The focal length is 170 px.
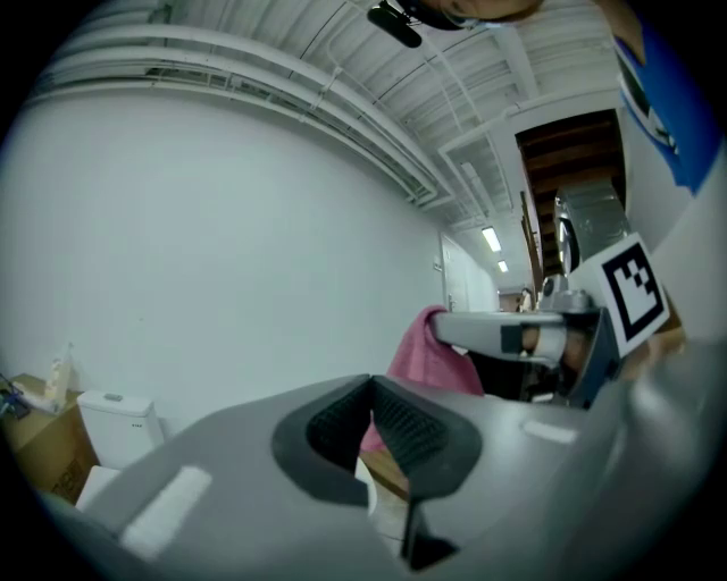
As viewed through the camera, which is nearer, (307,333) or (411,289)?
(307,333)

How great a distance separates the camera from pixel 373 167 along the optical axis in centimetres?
165.6

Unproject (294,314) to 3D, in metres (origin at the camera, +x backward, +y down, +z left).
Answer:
(-0.955, 0.151, 0.425)

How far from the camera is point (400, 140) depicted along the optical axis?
119.2cm

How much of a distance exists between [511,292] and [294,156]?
255.60 inches

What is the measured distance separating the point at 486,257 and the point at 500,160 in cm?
350.4

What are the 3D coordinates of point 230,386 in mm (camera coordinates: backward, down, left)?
(-656, 490, 690)

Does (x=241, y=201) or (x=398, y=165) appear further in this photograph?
(x=398, y=165)

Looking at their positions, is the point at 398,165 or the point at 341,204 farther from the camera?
the point at 398,165

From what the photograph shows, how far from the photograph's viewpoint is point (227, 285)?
730 mm

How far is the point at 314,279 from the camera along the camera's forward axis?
1.07m

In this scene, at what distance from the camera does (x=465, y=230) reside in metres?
2.92

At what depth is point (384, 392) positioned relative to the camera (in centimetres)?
9.3

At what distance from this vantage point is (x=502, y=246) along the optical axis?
139.47 inches

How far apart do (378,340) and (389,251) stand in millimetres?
842

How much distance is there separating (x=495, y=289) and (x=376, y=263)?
18.469 ft

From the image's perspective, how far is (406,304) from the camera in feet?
5.55
